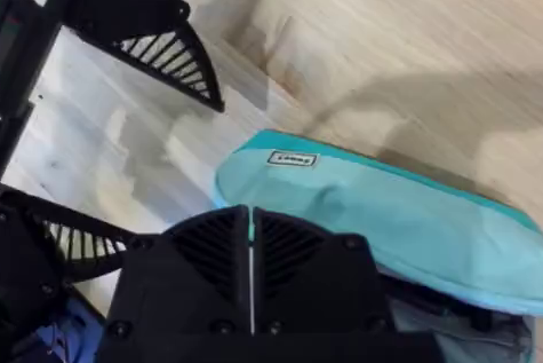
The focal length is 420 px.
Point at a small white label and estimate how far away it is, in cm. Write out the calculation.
Position in the image: (282, 157)
Edges: (270, 157), (316, 160)
Size in the image = √((316 − 270)² + (160 − 157)²) = 46 px
Real size ≈ 3.2 cm
Depth = focal length × real size / size in the image = 420 × 3.2 / 46 = 29.2 cm
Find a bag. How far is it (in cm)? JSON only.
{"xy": [481, 276], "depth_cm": 22.7}
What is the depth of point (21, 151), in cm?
42.3
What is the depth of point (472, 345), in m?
0.263
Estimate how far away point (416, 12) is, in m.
0.291
